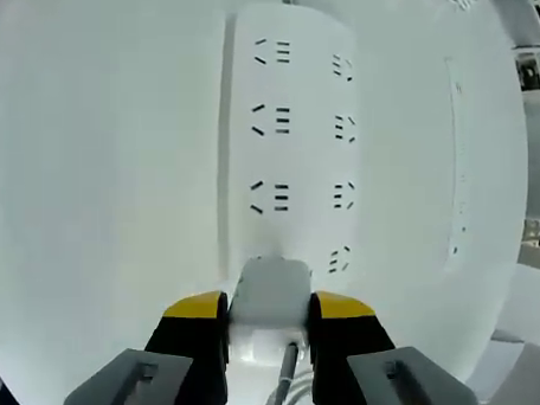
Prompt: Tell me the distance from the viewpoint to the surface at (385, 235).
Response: The distance from the camera to the surface at (385, 235) is 212 millimeters.

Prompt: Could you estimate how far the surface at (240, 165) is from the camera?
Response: From the viewpoint of this photo, the surface at (240, 165) is 139 millimeters away.

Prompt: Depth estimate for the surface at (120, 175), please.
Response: Relative to the camera, the surface at (120, 175) sits at a depth of 134 millimeters.

